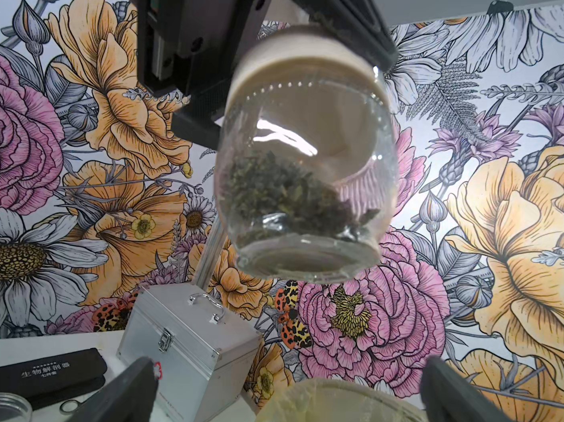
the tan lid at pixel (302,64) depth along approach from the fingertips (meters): 0.040
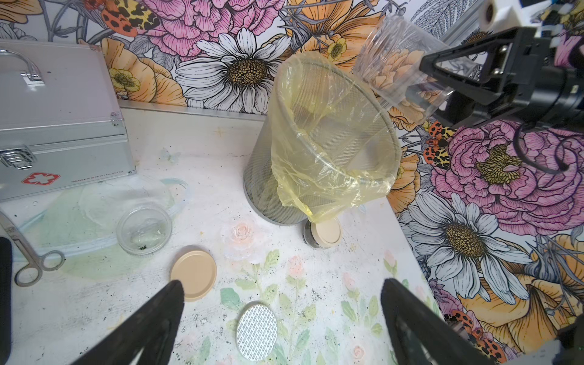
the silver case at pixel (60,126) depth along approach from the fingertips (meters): 0.210
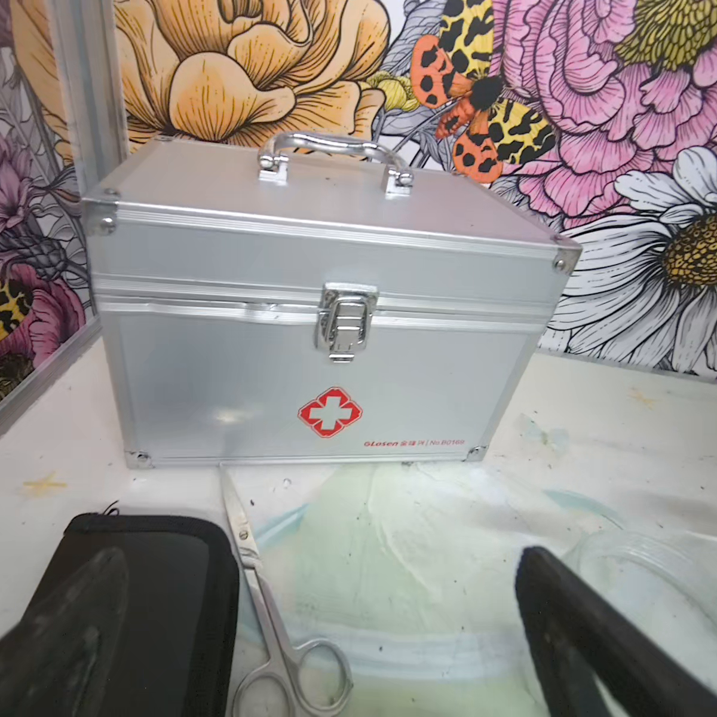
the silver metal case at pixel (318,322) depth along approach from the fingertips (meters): 0.128
